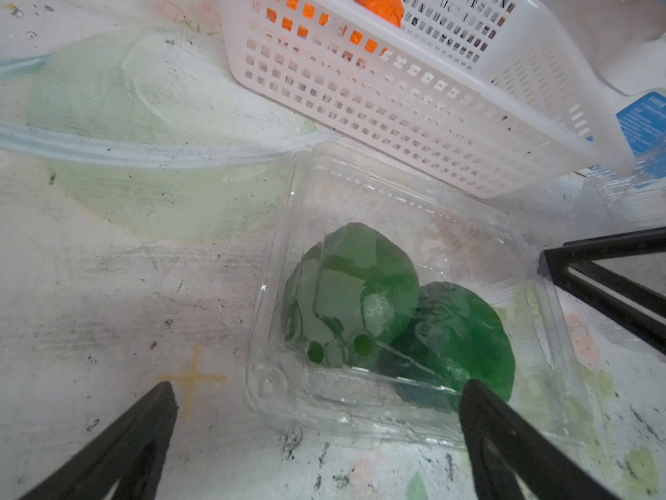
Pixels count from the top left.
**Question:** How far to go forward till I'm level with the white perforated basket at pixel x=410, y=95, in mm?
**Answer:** 163 mm more.

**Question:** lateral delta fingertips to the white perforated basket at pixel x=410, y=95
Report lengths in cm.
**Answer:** That's 6.3 cm to the right.

